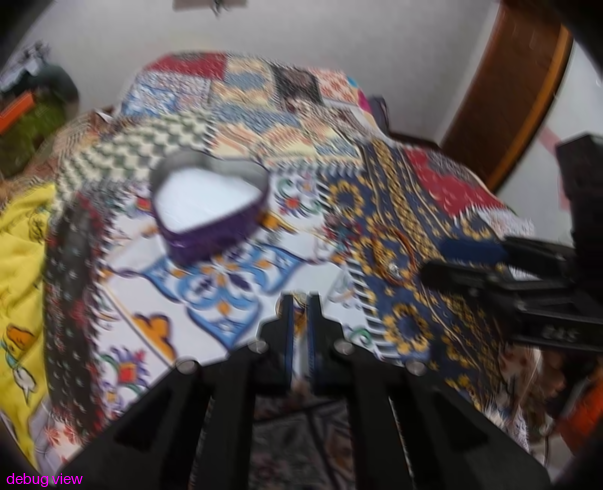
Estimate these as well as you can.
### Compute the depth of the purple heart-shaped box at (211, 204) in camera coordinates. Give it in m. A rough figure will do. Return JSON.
{"answer_m": 0.16}

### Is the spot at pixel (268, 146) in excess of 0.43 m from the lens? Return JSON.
{"answer": false}

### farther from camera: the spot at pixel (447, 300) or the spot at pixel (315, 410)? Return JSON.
{"answer": "spot at pixel (447, 300)"}

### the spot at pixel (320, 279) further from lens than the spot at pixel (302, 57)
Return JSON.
{"answer": false}

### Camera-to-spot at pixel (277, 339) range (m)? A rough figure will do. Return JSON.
{"answer_m": 0.08}

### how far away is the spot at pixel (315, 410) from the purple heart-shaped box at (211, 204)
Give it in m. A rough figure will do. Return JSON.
{"answer_m": 0.15}

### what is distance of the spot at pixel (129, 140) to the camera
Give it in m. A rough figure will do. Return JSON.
{"answer_m": 0.19}

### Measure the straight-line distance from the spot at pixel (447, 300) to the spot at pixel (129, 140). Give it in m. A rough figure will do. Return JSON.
{"answer_m": 0.37}

